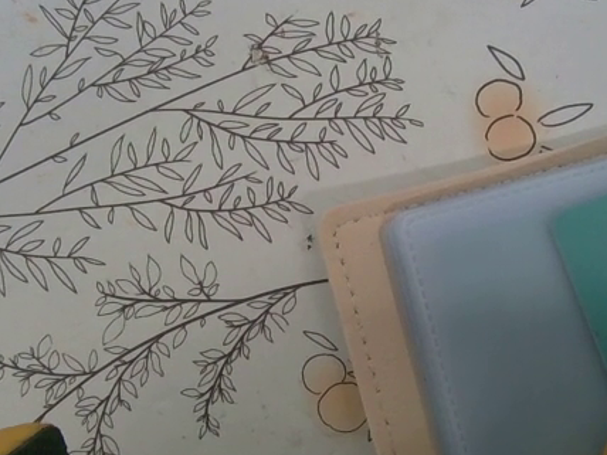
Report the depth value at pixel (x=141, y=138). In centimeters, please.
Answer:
11.9
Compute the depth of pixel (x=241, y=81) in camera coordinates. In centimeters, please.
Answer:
11.7
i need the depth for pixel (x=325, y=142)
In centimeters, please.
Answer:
11.3
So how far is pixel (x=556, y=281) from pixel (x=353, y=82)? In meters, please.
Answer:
0.055
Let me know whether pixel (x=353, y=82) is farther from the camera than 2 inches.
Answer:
yes
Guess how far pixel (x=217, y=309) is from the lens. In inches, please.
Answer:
4.5
